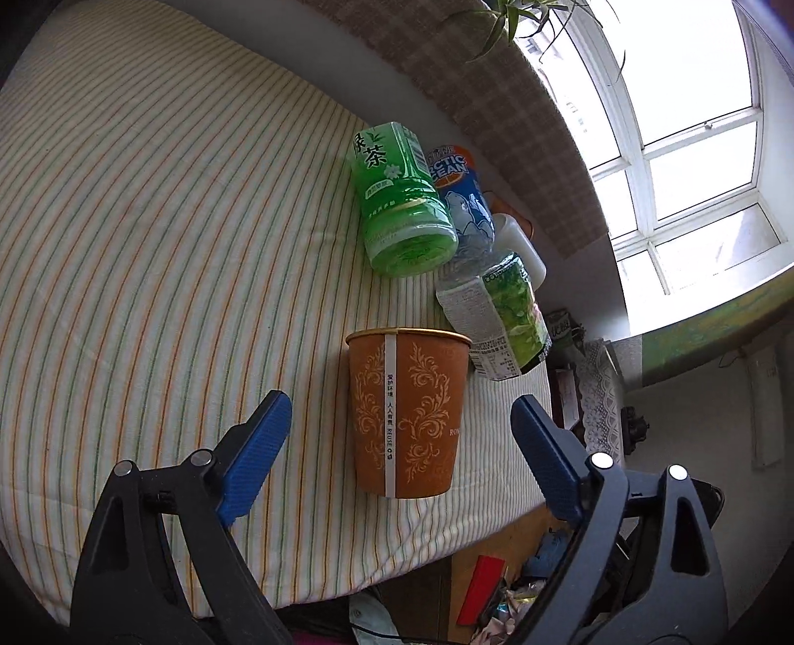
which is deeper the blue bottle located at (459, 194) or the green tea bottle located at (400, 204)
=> the blue bottle
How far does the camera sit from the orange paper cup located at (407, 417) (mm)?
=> 134 mm
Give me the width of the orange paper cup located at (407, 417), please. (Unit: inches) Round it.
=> 2 in
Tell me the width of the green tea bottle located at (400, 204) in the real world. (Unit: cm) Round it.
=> 5 cm
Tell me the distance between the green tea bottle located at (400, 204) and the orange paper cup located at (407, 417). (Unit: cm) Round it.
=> 13 cm
